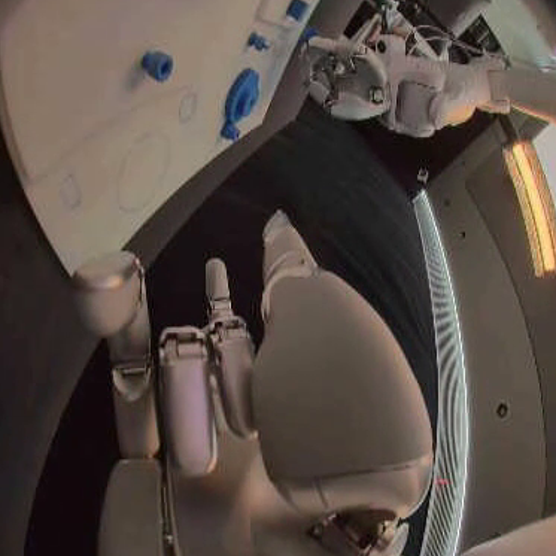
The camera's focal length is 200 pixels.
Can you estimate how far pixel 240,155 is from pixel 424,200 (metres)? Answer: 2.74
Can you estimate how far pixel 430,172 is from pixel 163,124 (metres)? Answer: 3.20
Can you estimate how far pixel 291,146 is from pixel 425,291 (metres)? Answer: 1.38
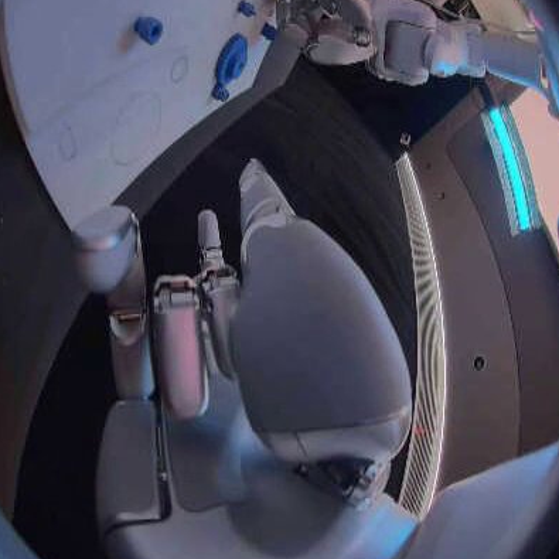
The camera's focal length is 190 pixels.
Can you estimate how far pixel 130,79 is from pixel 413,238 (metres)? Answer: 2.02
Can you estimate how far pixel 299,197 is from pixel 327,203 (metres)? Answer: 0.21
Can you estimate how far pixel 385,170 is from pixel 201,81 (metres)? Answer: 2.26
